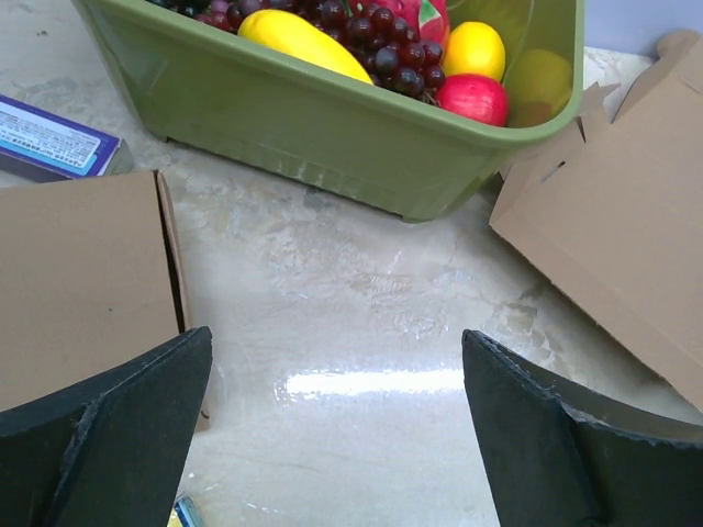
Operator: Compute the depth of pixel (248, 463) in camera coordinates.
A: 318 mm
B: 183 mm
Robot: A: 318 mm
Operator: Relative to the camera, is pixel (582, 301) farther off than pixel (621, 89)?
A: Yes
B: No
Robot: B: No
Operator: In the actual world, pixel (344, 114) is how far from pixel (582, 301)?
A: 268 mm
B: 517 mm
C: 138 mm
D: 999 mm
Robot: A: 268 mm
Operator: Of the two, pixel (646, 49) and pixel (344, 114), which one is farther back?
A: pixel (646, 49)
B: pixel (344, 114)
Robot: A: pixel (646, 49)
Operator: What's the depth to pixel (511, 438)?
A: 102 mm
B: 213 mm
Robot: A: 102 mm
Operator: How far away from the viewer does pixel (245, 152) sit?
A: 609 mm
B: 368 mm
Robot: B: 368 mm
